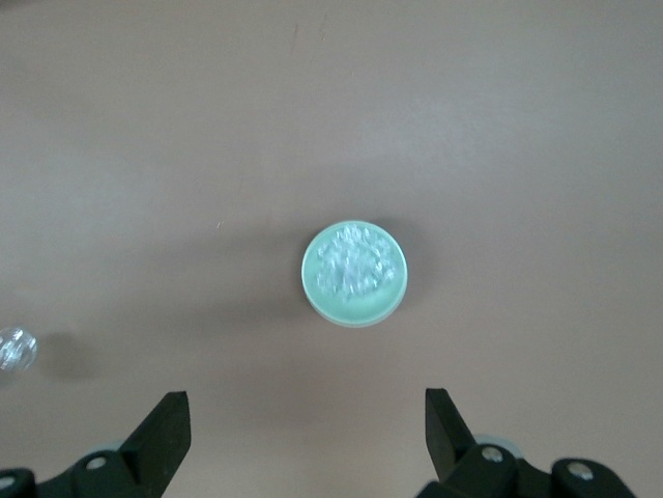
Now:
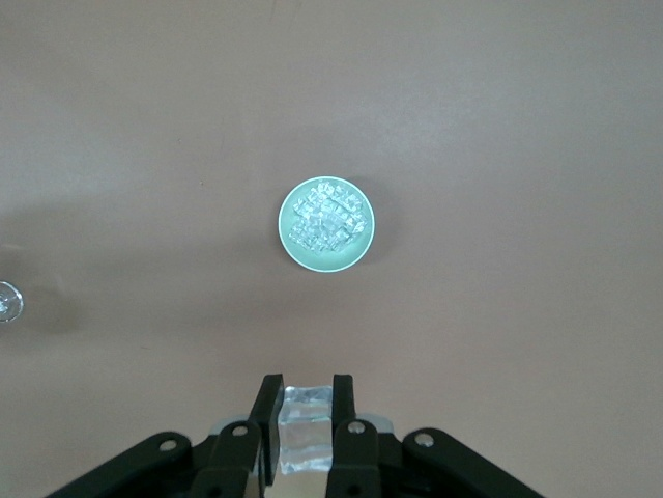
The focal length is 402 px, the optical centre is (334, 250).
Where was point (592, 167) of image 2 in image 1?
[651, 204]
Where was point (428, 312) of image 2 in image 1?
[465, 363]
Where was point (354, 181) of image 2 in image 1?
[383, 223]
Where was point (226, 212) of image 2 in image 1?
[245, 256]
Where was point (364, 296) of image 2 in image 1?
[394, 345]
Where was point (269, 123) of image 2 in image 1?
[291, 162]
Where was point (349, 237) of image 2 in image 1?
[378, 283]
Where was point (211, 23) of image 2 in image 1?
[229, 58]
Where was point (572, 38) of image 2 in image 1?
[627, 63]
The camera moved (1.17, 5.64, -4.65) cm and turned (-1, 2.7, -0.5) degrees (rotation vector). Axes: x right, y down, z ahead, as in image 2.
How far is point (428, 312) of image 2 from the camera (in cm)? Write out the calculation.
Same point in image 1: (465, 363)
Lens distortion: small
Without the rotation = (465, 363) rotated by (1, -2.7, 0.5) degrees = (443, 355)
Disparity in y = 355 − 312 = 43 px
Pixels from centre = 355 − 250 = 105 px
Depth = (focal length × move down − pixels from centre × move ahead) / disparity = (402 × 5.64 − 105 × (-4.65)) / 43 = (2267.28 − (-488.25)) / 43 = 2755.53 / 43 = 64.1 cm
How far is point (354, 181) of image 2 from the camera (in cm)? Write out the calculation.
Same point in image 1: (383, 223)
Lens distortion: small
Without the rotation = (383, 223) rotated by (1, -2.7, 0.5) degrees = (364, 216)
Disparity in y = 216 − 181 = 35 px
Pixels from centre = 216 − 250 = -34 px
Depth = (focal length × move down − pixels from centre × move ahead) / disparity = (402 × 5.64 − (-34) × (-4.65)) / 35 = (2267.28 − 158.1) / 35 = 2109.18 / 35 = 60.3 cm
